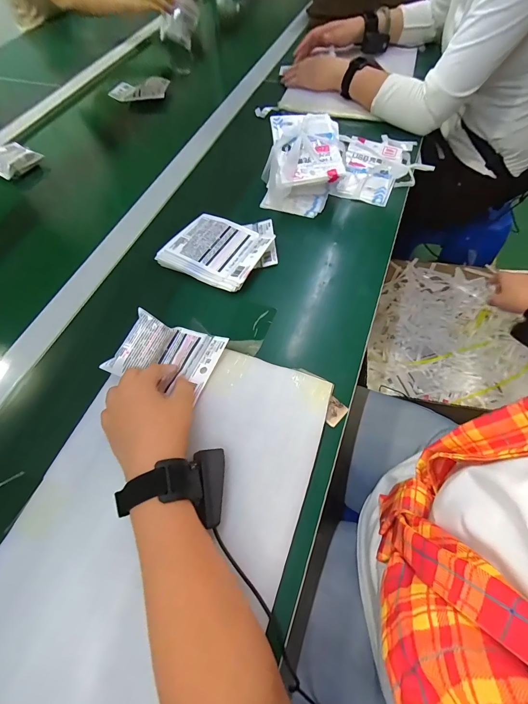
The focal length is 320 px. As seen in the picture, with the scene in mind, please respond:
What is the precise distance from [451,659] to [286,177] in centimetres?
55.2

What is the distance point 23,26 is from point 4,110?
1.989ft

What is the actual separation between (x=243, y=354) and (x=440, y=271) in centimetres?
74.7

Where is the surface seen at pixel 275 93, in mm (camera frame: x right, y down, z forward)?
(27, -626, 762)

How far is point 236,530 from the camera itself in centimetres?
30.9

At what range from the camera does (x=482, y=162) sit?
2.335ft

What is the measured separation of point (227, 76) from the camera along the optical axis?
1501 mm

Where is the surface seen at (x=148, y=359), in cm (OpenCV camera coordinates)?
(-14.1, 0.9, 38.5)

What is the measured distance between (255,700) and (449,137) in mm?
1013

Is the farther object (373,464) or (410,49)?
(410,49)

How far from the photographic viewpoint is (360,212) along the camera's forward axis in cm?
55.3

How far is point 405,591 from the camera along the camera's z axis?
23.4 centimetres

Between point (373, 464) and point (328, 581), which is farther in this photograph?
point (373, 464)

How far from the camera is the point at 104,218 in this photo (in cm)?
203.3

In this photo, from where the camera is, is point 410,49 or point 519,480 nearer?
point 519,480

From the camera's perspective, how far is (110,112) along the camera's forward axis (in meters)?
1.25

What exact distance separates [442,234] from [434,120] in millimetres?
398

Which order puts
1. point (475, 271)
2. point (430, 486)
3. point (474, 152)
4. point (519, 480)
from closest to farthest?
point (519, 480), point (430, 486), point (474, 152), point (475, 271)

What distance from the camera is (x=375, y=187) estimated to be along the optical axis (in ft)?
1.80

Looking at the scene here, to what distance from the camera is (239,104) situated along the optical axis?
0.88 m

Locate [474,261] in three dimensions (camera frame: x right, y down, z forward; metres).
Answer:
(0.660, -0.284, 0.991)

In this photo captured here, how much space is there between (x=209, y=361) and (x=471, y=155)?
0.78m

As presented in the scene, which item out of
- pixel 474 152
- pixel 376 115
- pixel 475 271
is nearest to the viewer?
pixel 376 115
